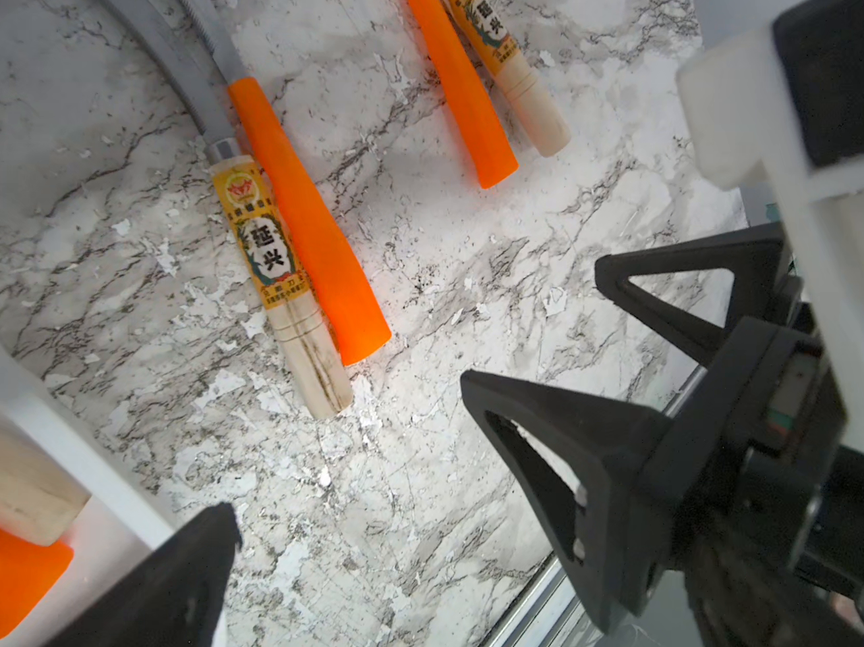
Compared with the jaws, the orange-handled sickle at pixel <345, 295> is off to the left.
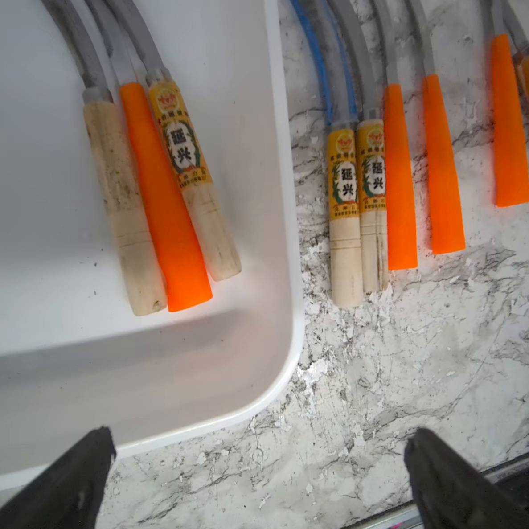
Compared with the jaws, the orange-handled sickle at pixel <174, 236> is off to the left.
